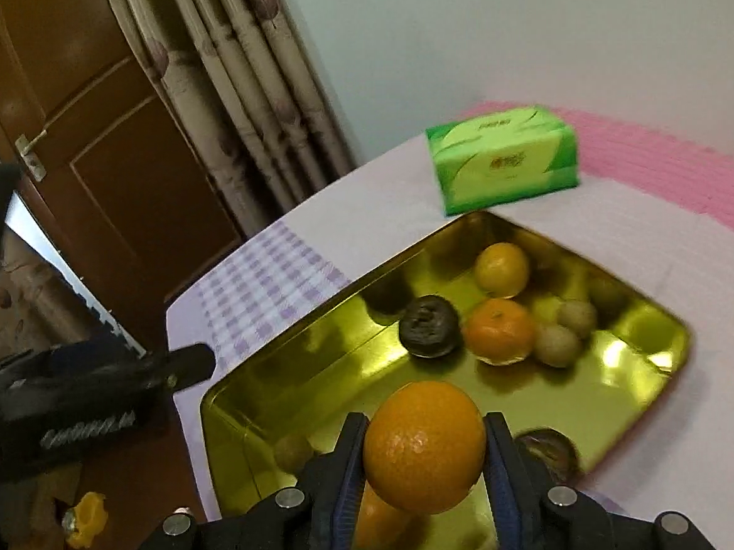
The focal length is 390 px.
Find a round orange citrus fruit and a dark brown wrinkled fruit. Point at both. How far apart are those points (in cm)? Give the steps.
Round orange citrus fruit: at (426, 446), depth ≈ 9.5 cm
Dark brown wrinkled fruit: at (429, 327), depth ≈ 23.7 cm
Offset in the image plane ≈ 3.0 cm
Depth offset = 23.7 − 9.5 = 14.2 cm
Total distance = √(offset in the image plane² + depth offset²) = √(3.0² + 14.2²) = 14.5 cm
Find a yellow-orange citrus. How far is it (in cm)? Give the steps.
Location: (501, 269)
Opposite edges: (473, 270), (530, 270)
Size in pixels = 530 − 473 = 57 px
Physical size ≈ 3.8 cm
Depth = focal length × physical size ÷ size in pixels = 390 × 3.8 ÷ 57 = 26.0 cm
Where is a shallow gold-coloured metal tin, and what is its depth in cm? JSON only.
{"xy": [672, 339], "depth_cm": 16.4}
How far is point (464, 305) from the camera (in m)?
0.269
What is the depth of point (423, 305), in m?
0.245
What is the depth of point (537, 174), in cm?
32.0
